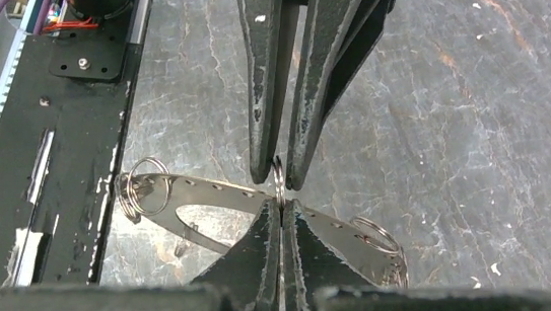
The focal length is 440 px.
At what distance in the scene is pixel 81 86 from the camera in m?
0.442

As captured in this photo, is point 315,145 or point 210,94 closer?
point 315,145

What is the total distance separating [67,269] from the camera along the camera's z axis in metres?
0.373

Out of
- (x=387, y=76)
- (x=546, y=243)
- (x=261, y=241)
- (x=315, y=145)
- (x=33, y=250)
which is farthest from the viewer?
(x=387, y=76)

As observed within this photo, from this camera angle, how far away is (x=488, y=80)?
477mm

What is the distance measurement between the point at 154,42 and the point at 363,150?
249mm

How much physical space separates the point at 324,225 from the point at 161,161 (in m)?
0.164

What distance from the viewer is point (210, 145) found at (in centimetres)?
42.8

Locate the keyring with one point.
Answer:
(204,189)

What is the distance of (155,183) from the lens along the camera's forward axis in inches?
16.02

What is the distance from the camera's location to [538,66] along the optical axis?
1.605 feet

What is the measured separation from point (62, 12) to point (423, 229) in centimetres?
43.6

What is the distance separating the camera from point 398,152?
1.428ft

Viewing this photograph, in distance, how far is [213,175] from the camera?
0.415m

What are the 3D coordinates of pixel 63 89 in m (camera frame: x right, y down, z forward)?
(-0.210, -0.065, 0.439)

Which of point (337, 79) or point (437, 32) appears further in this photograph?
point (437, 32)

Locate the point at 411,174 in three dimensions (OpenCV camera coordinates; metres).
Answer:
(0.134, 0.019, 0.427)

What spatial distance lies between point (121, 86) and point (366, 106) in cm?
25.1
